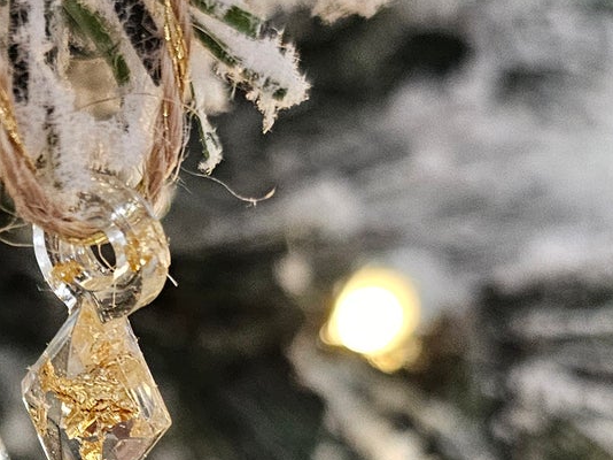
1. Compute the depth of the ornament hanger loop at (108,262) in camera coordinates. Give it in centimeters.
I'd estimate 15.1 cm.
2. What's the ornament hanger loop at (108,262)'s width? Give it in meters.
The ornament hanger loop at (108,262): about 0.011 m.
